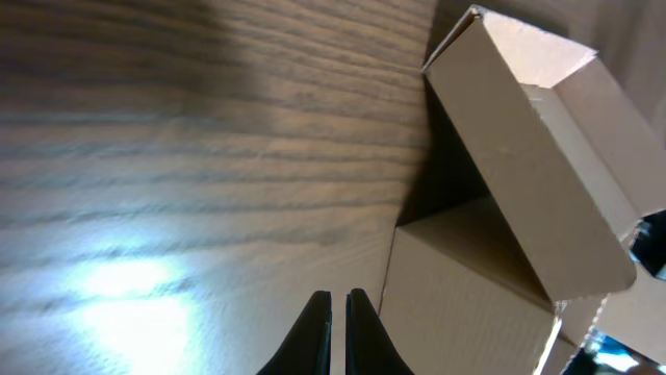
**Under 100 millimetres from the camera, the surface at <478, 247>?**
No

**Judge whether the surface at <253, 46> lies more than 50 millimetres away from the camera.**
Yes

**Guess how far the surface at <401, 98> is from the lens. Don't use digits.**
One hundred eighty-four millimetres

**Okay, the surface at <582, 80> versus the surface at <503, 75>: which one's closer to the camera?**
The surface at <503, 75>

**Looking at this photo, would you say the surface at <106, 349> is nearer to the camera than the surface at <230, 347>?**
Yes

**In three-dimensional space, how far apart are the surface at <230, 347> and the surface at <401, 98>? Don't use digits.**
One hundred fifty-five millimetres

